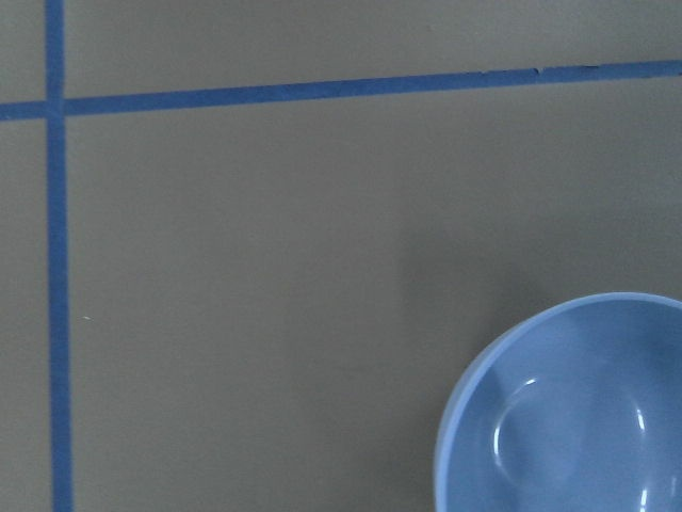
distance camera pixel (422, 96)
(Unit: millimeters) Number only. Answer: 272
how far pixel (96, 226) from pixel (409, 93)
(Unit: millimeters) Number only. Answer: 180
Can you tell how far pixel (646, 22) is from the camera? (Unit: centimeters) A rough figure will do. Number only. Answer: 29
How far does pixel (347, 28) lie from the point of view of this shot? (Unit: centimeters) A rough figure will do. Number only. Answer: 27
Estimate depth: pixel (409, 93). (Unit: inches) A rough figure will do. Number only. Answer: 11
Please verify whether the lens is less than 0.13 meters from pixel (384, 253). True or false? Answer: False
